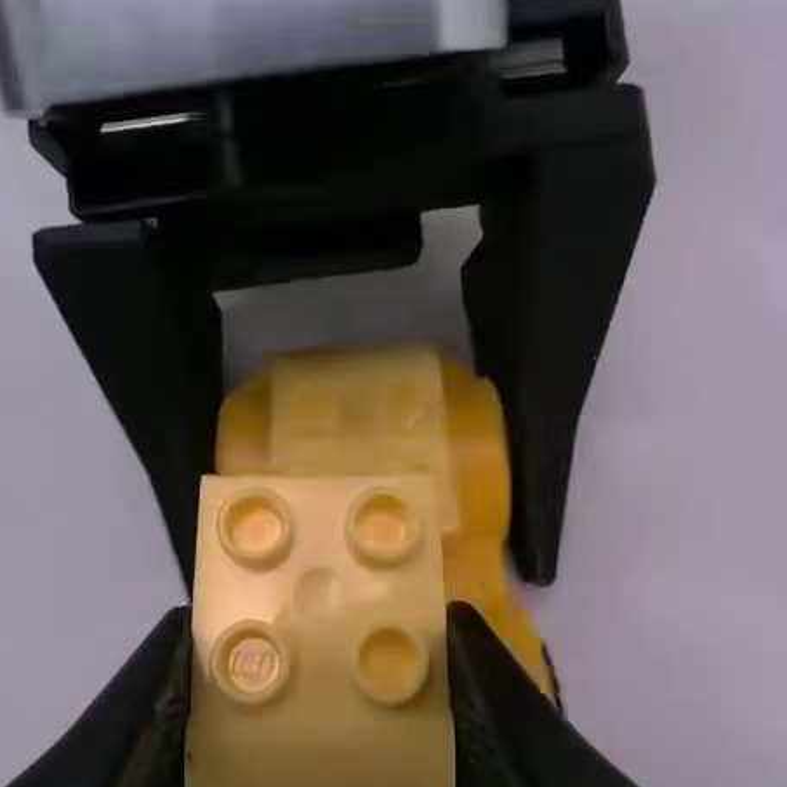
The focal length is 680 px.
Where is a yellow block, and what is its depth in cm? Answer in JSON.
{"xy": [320, 690], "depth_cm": 8.2}
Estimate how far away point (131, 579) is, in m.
0.149
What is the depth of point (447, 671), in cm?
8.2
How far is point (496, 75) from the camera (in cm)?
10.6
